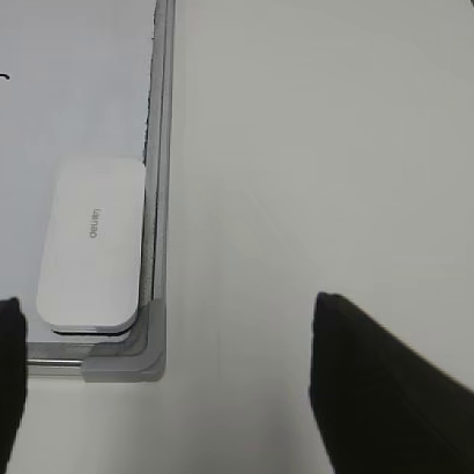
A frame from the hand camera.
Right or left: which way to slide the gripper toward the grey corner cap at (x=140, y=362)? left
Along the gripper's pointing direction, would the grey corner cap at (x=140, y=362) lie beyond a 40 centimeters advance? No
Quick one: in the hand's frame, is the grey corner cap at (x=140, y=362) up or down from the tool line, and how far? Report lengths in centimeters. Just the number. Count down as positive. 13.9
